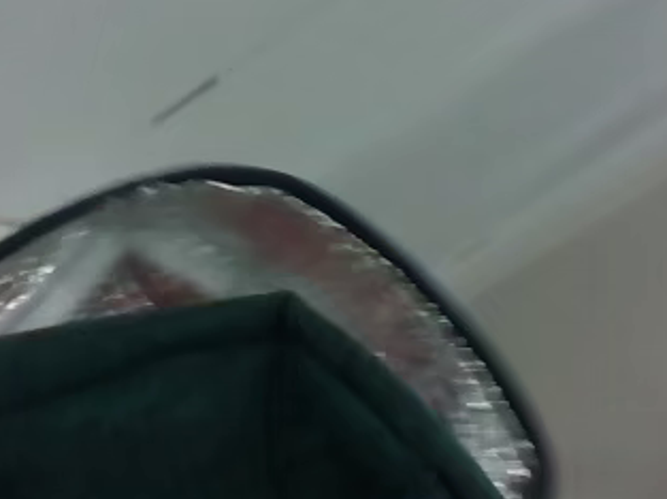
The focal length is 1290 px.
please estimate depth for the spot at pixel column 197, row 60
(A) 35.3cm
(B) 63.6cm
B
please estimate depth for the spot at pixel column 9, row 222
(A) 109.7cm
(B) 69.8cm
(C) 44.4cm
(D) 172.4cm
B
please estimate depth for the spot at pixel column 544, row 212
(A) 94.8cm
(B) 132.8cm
B
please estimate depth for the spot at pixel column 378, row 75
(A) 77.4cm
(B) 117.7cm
A
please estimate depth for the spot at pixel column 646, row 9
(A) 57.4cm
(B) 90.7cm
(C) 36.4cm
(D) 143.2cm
B
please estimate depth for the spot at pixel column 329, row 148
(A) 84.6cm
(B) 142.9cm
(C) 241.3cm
A
